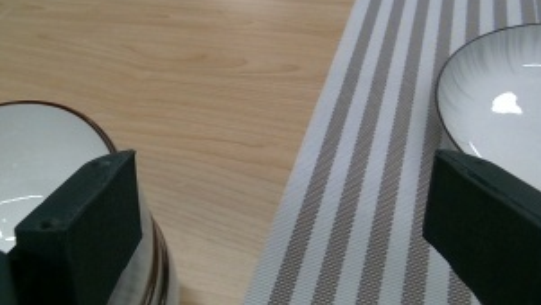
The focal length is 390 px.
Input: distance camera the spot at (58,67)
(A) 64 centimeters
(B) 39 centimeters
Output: (B) 39 centimeters
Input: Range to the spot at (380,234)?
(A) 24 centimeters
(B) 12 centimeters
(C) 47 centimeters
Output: (A) 24 centimeters
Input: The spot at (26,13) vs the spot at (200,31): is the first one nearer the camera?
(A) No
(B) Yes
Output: (A) No
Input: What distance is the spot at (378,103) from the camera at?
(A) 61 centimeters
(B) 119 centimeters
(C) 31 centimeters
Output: (C) 31 centimeters
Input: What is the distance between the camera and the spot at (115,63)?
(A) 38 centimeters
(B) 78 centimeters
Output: (A) 38 centimeters
